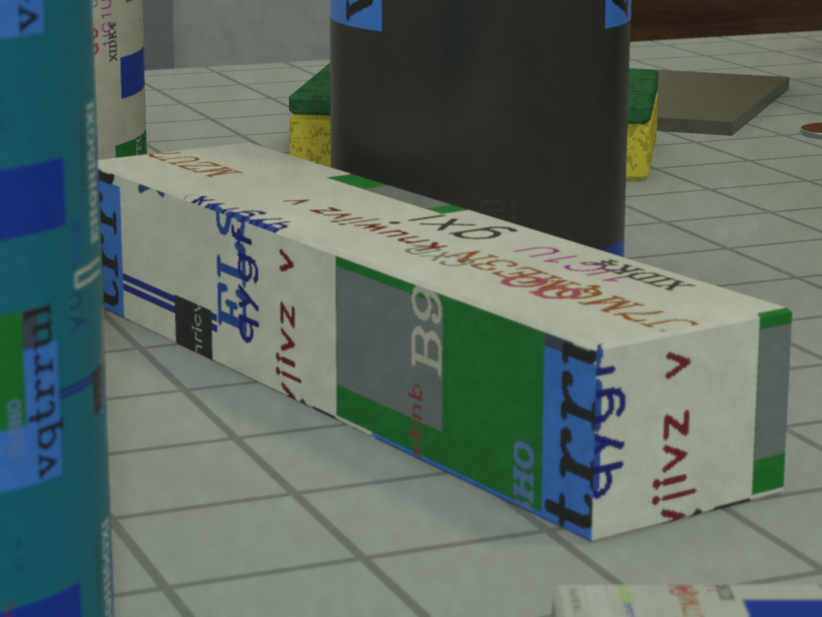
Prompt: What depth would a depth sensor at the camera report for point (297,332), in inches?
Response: 17.7

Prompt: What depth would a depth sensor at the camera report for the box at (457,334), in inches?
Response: 15.8

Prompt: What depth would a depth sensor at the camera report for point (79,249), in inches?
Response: 11.2

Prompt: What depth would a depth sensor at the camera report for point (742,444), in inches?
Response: 15.4

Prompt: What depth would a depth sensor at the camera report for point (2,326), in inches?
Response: 10.8

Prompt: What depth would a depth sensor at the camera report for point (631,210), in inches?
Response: 25.0

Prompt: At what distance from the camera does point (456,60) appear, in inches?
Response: 19.8

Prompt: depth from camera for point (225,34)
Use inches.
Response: 143.4

